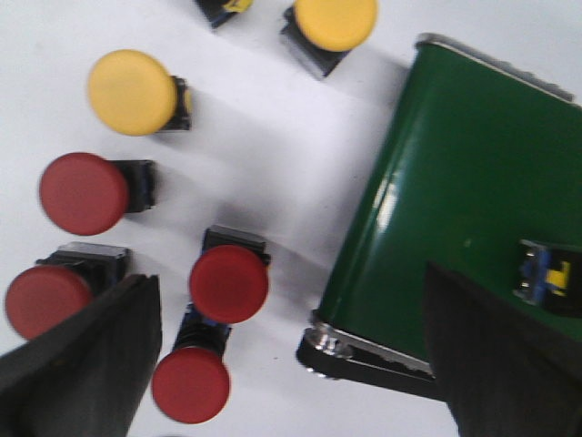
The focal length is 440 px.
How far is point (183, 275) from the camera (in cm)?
28.5
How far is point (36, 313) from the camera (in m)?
0.204
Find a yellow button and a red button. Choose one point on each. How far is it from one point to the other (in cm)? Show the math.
Yellow button: pixel (132, 88), depth ≈ 20.0 cm
Red button: pixel (84, 190), depth ≈ 20.2 cm
Offset across the image ≈ 5.1 cm
Depth offset = 20.2 - 20.0 = 0.2 cm
Straight-line distance = √(offset across the image² + depth offset²) = √(5.1² + 0.2²) = 5.1 cm
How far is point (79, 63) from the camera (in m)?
0.267
